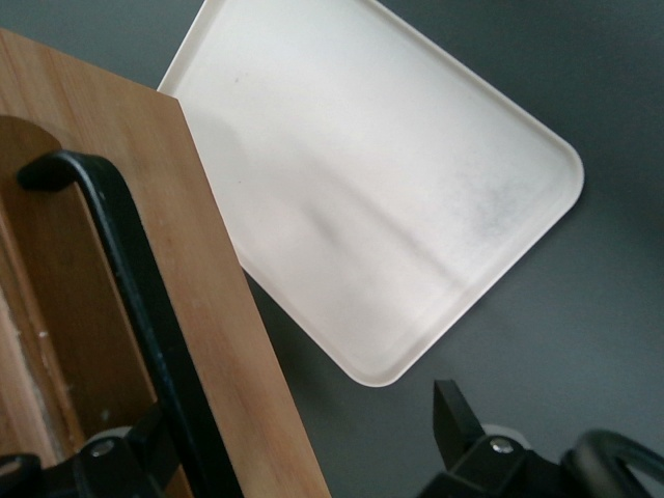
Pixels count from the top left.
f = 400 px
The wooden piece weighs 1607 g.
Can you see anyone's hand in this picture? No, there is no hand in view.
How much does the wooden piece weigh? The wooden piece weighs 1607 g.
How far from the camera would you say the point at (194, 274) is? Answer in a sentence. Seen from the camera, the point at (194, 274) lies at a depth of 18.8 centimetres.
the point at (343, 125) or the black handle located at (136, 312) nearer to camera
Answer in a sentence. From the camera's viewpoint, the closer of the point at (343, 125) and the black handle located at (136, 312) is the black handle located at (136, 312).
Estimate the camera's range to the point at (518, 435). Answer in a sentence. In this image, the depth of the point at (518, 435) is roughly 34.0 centimetres.
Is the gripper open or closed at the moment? The gripper is open.
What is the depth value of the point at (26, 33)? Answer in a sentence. Looking through the camera, the point at (26, 33) is about 49.7 centimetres away.
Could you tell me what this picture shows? A cream tray with rounded corners lies on a dark grey surface, next to a wooden piece with a black handle, with black gripper parts along the bottom edge.
